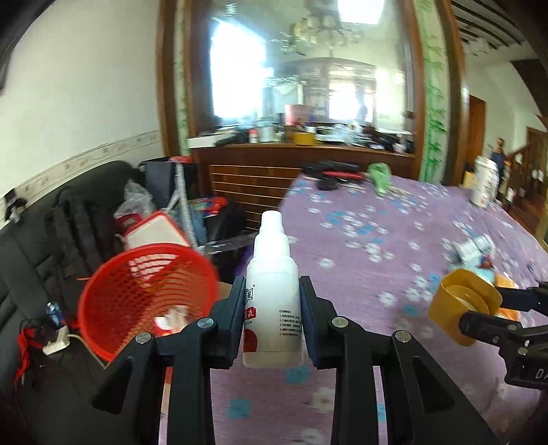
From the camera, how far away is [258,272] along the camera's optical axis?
0.11 metres

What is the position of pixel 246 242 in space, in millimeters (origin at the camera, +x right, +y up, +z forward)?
(-107, -62, 853)

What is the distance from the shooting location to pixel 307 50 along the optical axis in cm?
80.7

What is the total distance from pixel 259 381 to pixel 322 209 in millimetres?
395

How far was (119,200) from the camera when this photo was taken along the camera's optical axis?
2.812ft

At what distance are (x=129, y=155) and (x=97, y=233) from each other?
0.87 meters

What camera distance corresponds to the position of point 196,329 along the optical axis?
0.237ft

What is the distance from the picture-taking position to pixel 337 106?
36.19 inches

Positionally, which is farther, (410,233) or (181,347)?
(410,233)

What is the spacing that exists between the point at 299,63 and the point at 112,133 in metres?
1.22

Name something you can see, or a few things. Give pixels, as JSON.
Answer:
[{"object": "white plaster wall", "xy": [86, 103]}, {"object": "patterned border strip", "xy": [86, 159]}, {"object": "large wood-framed mirror", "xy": [308, 68]}, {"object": "black leather sofa", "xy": [31, 240]}]

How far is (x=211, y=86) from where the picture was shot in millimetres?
1102

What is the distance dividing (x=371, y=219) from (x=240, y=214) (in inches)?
31.47

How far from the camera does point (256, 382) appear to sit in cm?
16.1

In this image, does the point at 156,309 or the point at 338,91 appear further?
the point at 338,91

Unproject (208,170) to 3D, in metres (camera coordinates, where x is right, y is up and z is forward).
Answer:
(-0.382, 0.337, 1.181)

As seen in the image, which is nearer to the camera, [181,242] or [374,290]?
[374,290]

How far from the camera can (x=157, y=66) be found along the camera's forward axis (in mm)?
921
